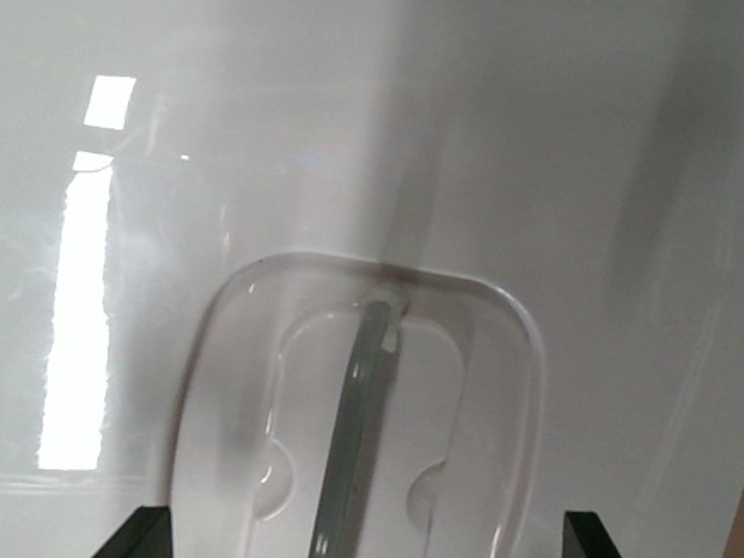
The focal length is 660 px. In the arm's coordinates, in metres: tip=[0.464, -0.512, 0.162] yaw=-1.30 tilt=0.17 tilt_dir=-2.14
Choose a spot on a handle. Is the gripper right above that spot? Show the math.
Handle: at (355, 441)
Spot straight below the gripper: (364, 467)
Gap right in the image: about -0.002 m
Gap up in the image: about 0.011 m
Image right, in the arm's axes = (cos(yaw), sin(yaw)) = (cos(-1.30), sin(-1.30)) = (0.267, -0.964)
Image up, in the arm's axes = (-sin(yaw), cos(yaw)) = (0.964, 0.267)
Move = gap right * image right + gap up * image up = -0.002 * (0.267, -0.964) + 0.011 * (0.964, 0.267) = (0.010, 0.005) m
New position = tip + move = (0.464, -0.512) + (0.010, 0.005) = (0.474, -0.507) m
Distance to move = sqrt(0.010^2 + 0.005^2) = 0.011 m
Lined up (within 0.02 m)? 0.011 < 0.02, so yes
